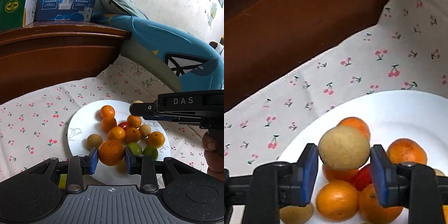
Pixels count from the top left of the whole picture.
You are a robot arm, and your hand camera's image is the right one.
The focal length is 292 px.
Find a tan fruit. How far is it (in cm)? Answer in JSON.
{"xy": [344, 146], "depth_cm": 14.2}
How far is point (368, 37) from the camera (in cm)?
35.5
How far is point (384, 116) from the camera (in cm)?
25.8
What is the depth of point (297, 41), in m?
0.393
